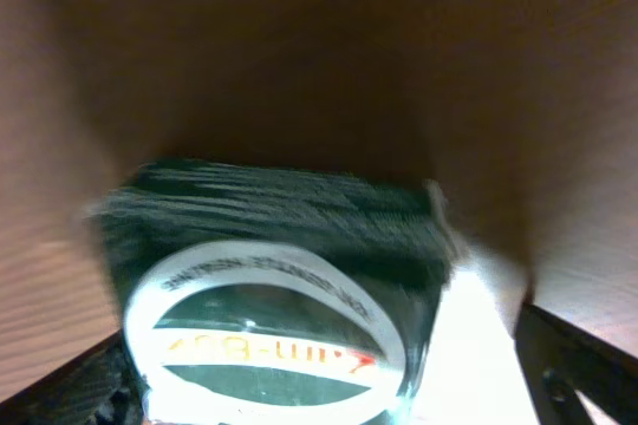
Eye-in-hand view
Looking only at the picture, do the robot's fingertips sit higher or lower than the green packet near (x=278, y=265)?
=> lower
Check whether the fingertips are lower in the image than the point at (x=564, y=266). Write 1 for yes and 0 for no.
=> 1
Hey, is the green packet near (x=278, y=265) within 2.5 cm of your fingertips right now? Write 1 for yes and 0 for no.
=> 0
